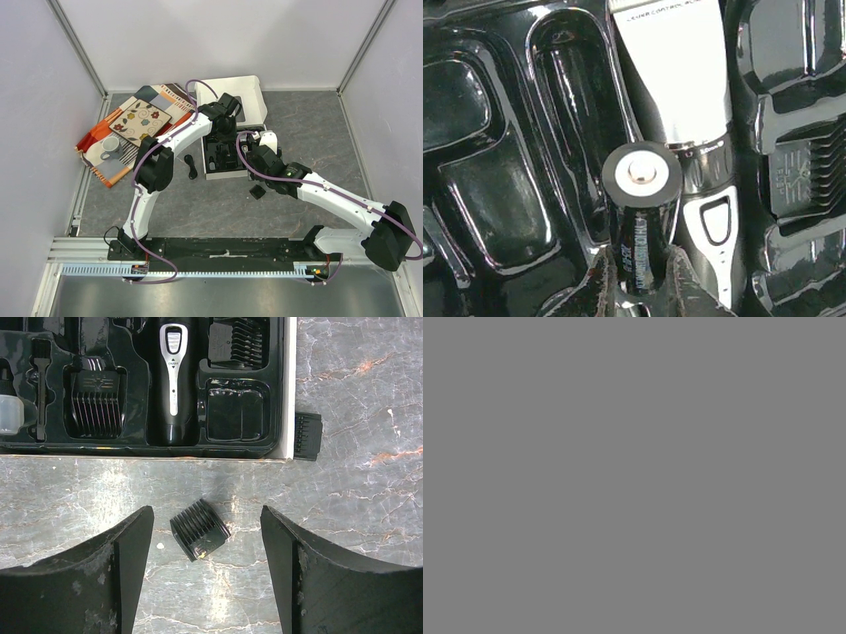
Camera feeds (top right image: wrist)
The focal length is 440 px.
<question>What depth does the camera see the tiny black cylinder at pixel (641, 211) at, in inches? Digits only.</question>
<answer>4</answer>
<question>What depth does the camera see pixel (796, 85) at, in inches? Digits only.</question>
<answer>7</answer>
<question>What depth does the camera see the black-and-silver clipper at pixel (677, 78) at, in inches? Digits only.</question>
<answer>6</answer>
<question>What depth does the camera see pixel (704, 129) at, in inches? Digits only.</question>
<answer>6</answer>
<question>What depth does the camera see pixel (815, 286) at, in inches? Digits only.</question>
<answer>9</answer>
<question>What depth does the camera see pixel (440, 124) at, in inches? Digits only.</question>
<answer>7</answer>
